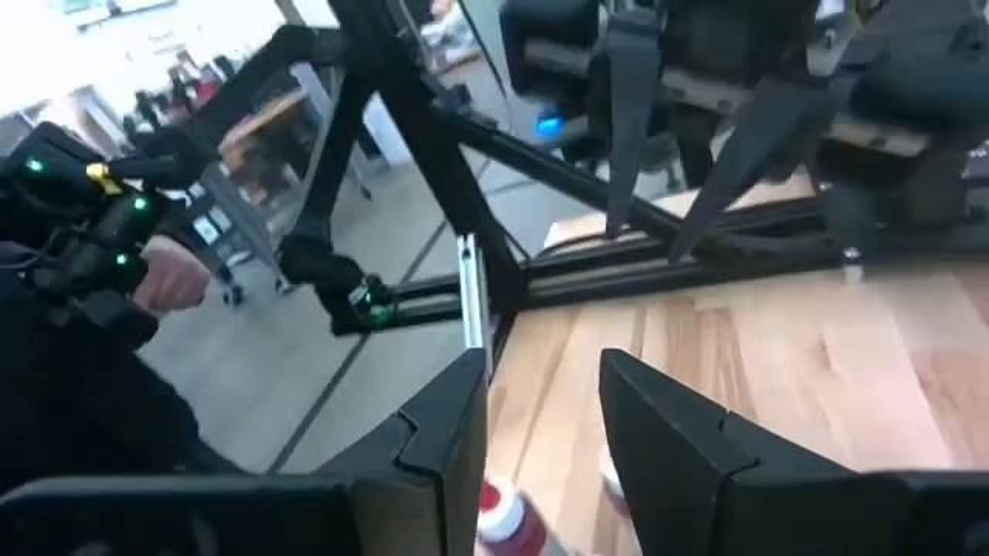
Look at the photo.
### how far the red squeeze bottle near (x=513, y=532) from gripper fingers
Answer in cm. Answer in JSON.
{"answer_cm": 18.3}

